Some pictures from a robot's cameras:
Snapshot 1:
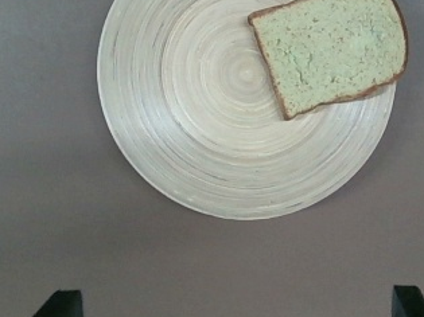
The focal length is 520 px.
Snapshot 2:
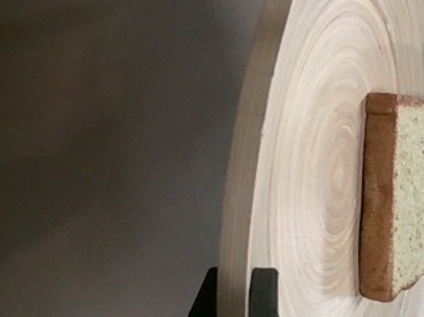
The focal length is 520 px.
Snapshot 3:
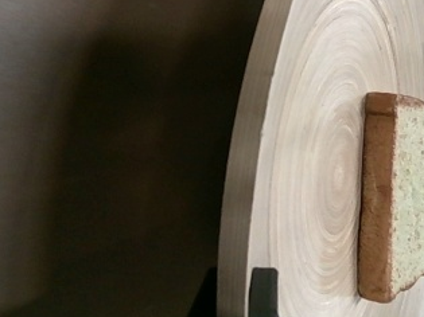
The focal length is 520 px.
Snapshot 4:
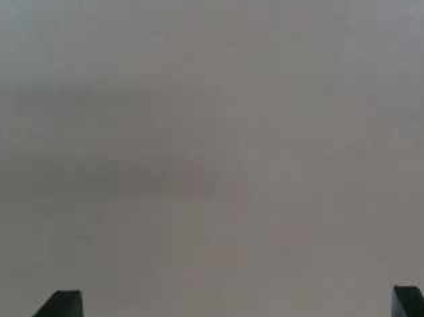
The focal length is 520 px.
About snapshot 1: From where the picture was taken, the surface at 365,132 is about 51.9 cm away.
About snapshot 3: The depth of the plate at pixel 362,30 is 25.7 cm.
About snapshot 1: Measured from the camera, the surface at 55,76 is 57.8 cm away.
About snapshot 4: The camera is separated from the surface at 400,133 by 55.9 cm.
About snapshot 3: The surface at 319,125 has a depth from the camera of 23.6 cm.
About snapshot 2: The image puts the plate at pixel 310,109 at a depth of 21.2 cm.
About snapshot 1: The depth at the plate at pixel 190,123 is 56.2 cm.
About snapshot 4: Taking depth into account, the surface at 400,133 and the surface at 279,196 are 15.3 cm apart.
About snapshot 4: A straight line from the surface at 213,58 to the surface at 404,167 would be 24.5 cm long.
